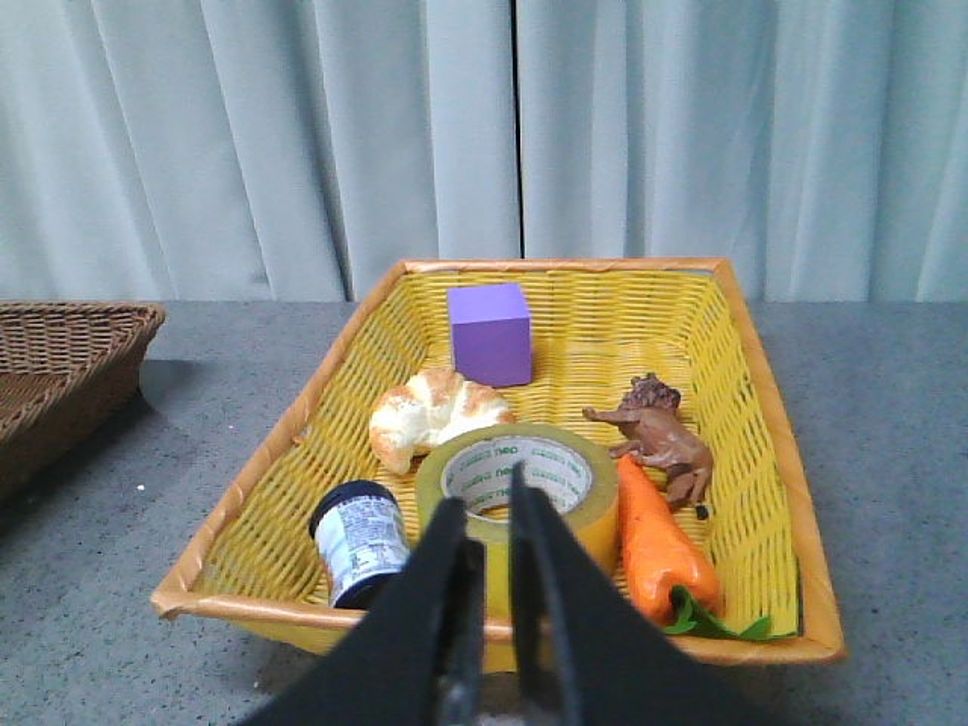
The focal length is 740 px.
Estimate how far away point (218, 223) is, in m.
0.796
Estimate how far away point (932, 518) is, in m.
0.441
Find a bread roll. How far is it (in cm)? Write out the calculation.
Pixel: (430, 413)
Opposite edges: (370, 444), (483, 385)
Span in pixels = sqrt((483 - 370)^2 + (444 - 385)^2) = 127 px
Real span ≈ 8.6 cm
Distance from the camera = focal length * real span / span in pixels = 740 * 8.6 / 127 = 50.1 cm
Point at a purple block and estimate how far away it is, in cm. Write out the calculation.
Pixel: (487, 331)
Opposite edges: (451, 339), (531, 333)
Span in pixels = sqrt((531 - 451)^2 + (339 - 333)^2) = 80 px
Real span ≈ 6.0 cm
Distance from the camera = focal length * real span / span in pixels = 740 * 6.0 / 80 = 55.5 cm
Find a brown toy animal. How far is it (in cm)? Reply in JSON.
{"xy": [658, 430], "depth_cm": 47.2}
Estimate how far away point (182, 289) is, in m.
0.841
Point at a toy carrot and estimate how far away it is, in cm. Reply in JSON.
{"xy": [664, 545], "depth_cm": 35.9}
